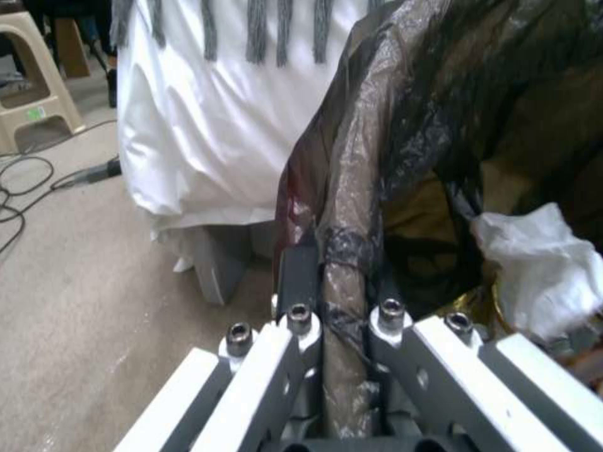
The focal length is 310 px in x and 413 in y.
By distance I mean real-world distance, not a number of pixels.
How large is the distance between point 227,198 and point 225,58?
13.3cm

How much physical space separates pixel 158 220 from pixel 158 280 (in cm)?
26.9

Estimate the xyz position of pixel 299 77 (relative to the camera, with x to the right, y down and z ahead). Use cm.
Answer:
(-0.2, -12.6, 34.6)

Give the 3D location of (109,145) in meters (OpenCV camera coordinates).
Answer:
(-0.801, -0.251, 1.272)

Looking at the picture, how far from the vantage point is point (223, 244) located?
22.88 inches

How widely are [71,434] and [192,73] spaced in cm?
46.2

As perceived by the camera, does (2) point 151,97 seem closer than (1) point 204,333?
Yes

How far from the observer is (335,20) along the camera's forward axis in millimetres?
320

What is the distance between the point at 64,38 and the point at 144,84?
2269 mm

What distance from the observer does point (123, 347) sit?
58.4 cm

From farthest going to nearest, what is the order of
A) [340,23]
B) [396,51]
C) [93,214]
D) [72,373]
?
[93,214]
[72,373]
[340,23]
[396,51]

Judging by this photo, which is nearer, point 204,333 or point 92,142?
point 204,333

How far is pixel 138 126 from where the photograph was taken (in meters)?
0.41

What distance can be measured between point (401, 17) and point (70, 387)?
2.164ft

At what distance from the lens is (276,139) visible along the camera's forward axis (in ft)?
1.20

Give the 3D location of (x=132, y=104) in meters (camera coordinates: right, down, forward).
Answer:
(-0.224, -0.121, 0.405)

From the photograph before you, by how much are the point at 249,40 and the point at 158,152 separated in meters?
0.17

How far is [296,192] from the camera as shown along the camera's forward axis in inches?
6.42

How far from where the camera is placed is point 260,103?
35.6cm

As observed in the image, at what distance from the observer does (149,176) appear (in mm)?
429

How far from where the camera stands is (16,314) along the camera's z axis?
2.124 ft

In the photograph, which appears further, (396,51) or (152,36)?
(152,36)

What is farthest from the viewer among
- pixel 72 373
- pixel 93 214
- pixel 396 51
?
pixel 93 214
